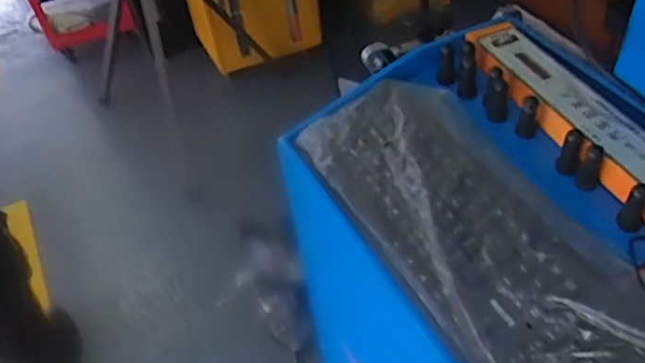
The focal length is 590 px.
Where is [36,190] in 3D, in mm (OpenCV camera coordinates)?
(-989, 37, 2152)

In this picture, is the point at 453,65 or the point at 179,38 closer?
the point at 453,65

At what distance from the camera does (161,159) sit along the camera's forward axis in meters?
2.25

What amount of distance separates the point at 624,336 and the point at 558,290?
0.06 m

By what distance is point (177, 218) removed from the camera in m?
2.04

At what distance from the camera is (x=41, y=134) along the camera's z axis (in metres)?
2.31

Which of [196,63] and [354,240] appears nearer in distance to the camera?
[354,240]

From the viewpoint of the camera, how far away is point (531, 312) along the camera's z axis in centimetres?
48.3

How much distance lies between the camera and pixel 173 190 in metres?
2.16

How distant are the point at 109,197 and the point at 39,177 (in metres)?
0.25

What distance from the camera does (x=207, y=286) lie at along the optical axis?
5.664 ft

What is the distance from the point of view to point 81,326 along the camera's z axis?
167.0 cm

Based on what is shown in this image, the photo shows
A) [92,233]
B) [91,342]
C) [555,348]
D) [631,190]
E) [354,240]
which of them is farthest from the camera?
[92,233]

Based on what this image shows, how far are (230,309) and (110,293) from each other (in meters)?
0.45

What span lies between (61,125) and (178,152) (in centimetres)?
48.0

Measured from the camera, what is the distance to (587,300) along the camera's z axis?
46.7cm

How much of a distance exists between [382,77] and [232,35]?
5.312 ft

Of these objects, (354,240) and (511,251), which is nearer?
(511,251)

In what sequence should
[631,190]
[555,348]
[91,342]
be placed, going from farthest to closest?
1. [91,342]
2. [631,190]
3. [555,348]

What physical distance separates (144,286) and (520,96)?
1.40 m

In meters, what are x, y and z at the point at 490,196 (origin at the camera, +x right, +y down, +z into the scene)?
(0.163, 0.014, 0.564)

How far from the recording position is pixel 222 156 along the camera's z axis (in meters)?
2.22

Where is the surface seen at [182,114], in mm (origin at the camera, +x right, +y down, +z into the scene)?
(-522, -249, 2304)
